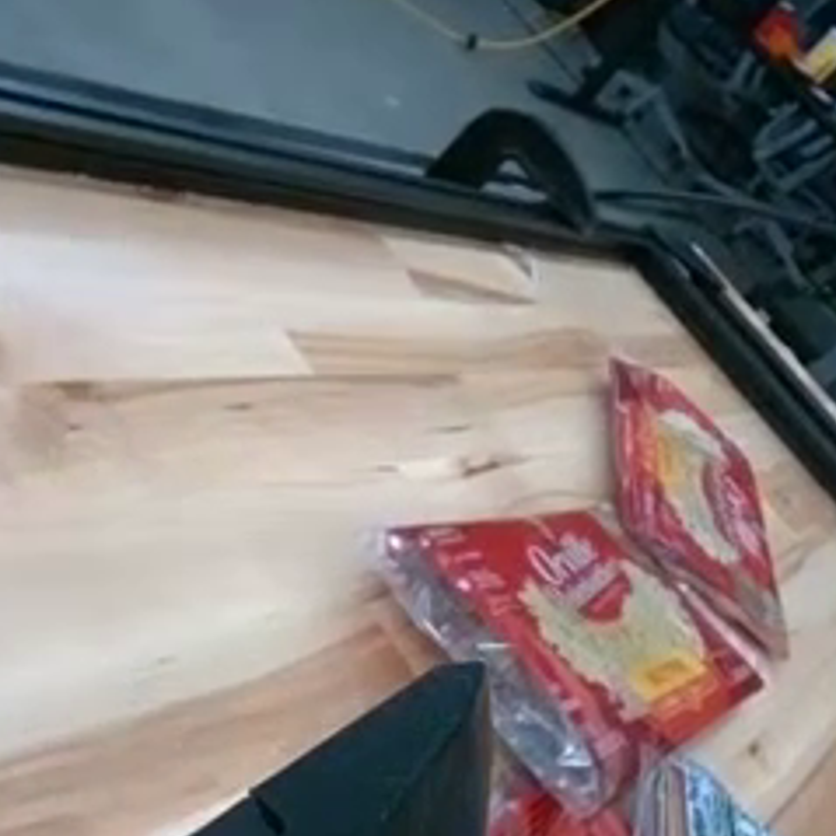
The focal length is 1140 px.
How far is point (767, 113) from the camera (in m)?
3.522
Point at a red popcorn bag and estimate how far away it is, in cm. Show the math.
Pixel: (617, 669)
Edge pixels: (492, 523), (660, 746)
Size in pixels = √((660 - 492)² + (746 - 523)²) = 279 px
True size ≈ 9.9 cm
Depth = focal length · true size / size in pixels = 1140 · 9.9 / 279 = 40.5 cm
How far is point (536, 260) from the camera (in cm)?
68.0
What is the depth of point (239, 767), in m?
0.280
